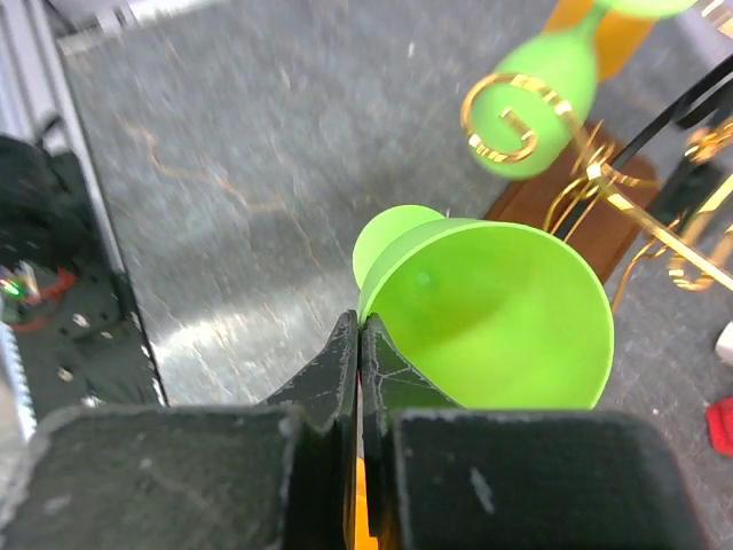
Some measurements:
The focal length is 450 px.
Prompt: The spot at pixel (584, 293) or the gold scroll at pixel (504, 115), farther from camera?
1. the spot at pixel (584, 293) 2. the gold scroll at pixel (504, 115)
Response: 2. the gold scroll at pixel (504, 115)

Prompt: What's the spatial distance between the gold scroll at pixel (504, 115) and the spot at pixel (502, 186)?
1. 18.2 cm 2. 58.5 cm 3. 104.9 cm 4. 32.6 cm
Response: 1. 18.2 cm

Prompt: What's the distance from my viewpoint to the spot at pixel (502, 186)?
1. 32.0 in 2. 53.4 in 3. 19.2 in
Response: 3. 19.2 in

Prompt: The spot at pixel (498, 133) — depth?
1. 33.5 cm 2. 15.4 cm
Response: 1. 33.5 cm

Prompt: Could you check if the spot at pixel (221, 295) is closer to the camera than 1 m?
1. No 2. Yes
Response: 2. Yes

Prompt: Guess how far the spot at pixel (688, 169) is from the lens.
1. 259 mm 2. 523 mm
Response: 1. 259 mm

